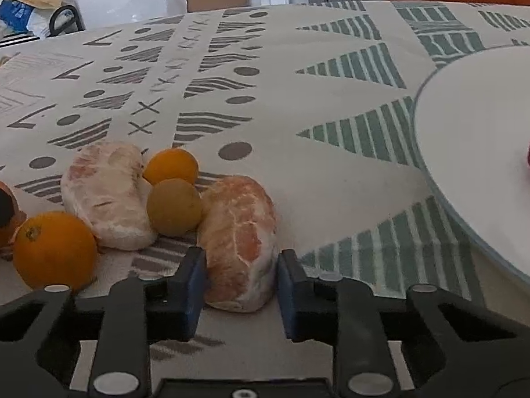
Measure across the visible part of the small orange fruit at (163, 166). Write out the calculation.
Physical span ≈ 2.8 cm
Opposite edges: (144, 167), (198, 165)
Apparent span = √((198 − 144)² + (167 − 165)²) = 54 px
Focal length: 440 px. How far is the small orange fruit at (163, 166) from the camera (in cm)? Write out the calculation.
Depth = focal length × physical span / apparent span = 440 × 2.8 / 54 = 22.8 cm
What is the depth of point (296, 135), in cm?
24.2
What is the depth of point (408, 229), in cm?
17.7
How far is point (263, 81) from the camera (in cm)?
30.0
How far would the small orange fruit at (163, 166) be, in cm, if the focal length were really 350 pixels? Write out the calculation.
Depth = focal length × physical span / apparent span = 350 × 2.8 / 54 = 18.1 cm
